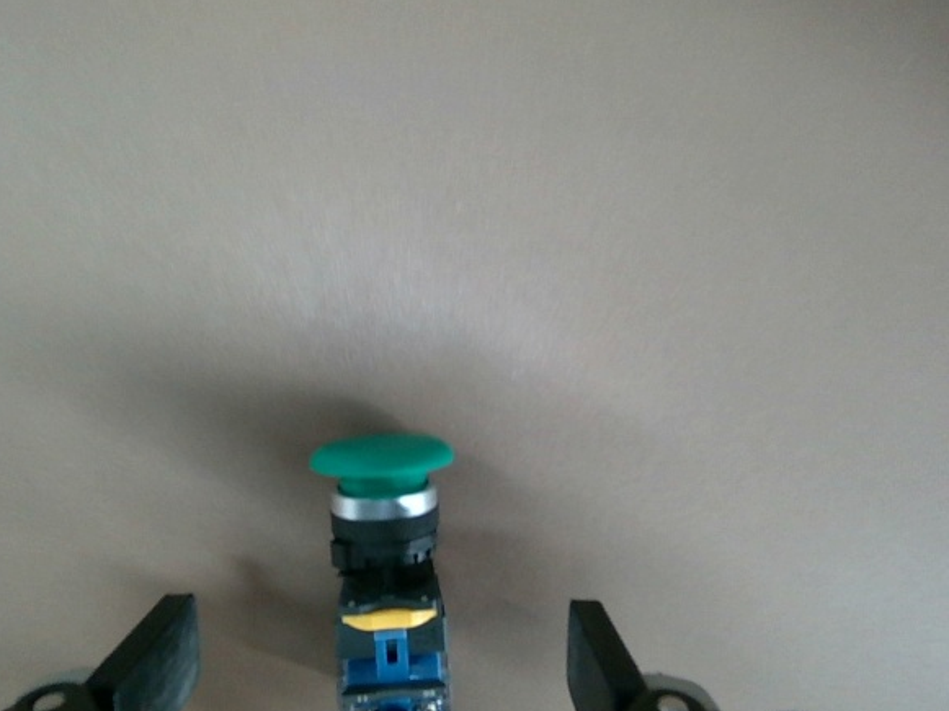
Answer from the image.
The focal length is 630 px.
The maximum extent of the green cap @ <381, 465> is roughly 37 mm.
